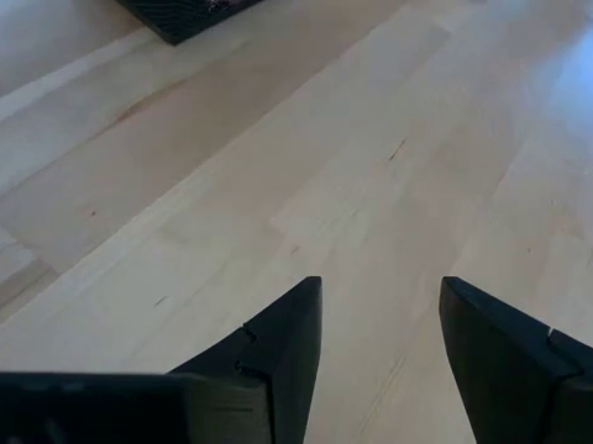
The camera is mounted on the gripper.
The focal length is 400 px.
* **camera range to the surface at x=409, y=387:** 18 centimeters
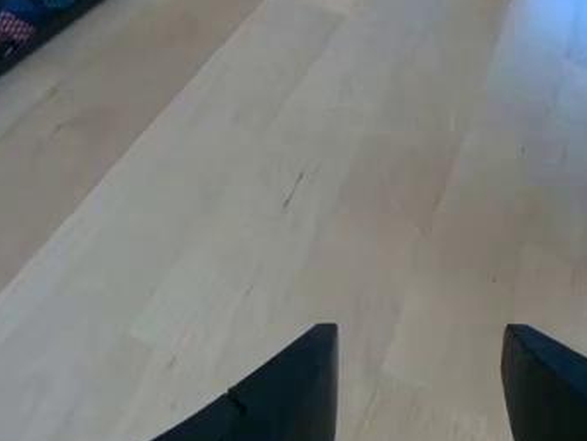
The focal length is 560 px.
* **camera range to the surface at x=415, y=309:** 24 centimeters
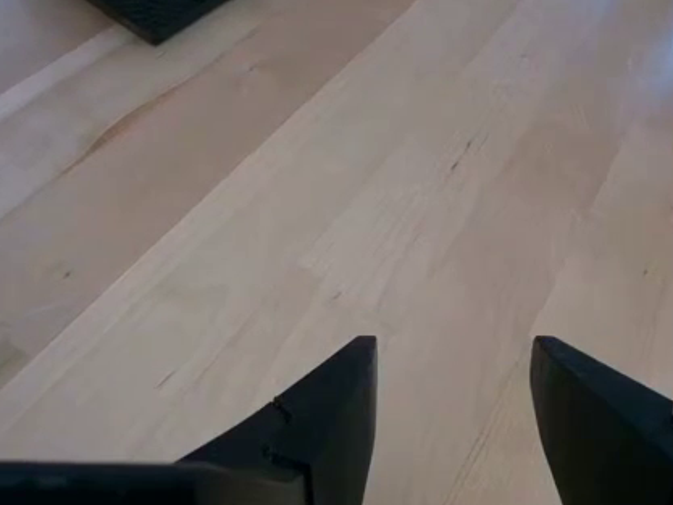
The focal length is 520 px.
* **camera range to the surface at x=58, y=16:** 25 centimeters
